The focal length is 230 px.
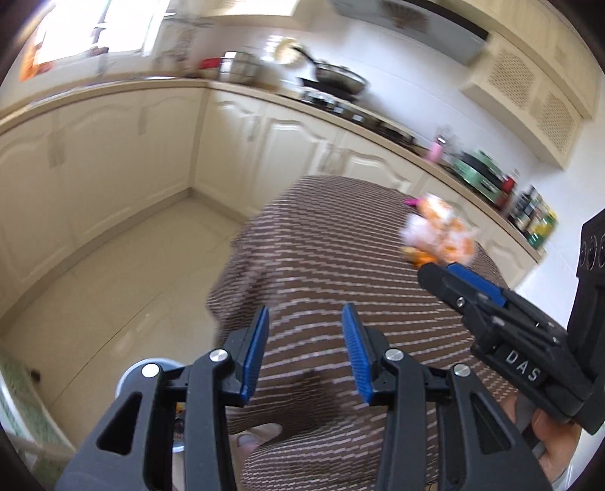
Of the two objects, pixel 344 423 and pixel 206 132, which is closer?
pixel 344 423

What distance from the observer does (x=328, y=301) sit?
20.9 centimetres

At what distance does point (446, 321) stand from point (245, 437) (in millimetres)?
704

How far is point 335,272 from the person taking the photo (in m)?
0.243

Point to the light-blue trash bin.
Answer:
(132, 373)

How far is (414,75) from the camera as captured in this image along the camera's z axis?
1.013m

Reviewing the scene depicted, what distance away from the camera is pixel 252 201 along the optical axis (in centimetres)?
126.2

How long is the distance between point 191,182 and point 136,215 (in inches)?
17.60

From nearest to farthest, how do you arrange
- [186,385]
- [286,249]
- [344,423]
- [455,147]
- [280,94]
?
[186,385], [344,423], [286,249], [280,94], [455,147]

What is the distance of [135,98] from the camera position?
0.628m

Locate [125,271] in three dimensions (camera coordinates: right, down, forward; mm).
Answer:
(-840, 85, 850)

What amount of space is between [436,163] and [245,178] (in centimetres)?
110.7

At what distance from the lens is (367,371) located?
2.95 inches

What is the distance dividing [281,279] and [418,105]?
148.7 centimetres

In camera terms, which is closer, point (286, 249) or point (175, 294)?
point (286, 249)

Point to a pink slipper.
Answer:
(261, 434)

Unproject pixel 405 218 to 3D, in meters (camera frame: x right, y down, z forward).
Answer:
(0.200, -0.070, 0.433)

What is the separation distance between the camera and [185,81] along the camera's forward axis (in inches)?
32.11

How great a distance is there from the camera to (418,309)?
0.792ft

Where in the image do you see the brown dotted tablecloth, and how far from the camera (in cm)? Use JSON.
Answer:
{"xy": [333, 241], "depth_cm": 28.4}
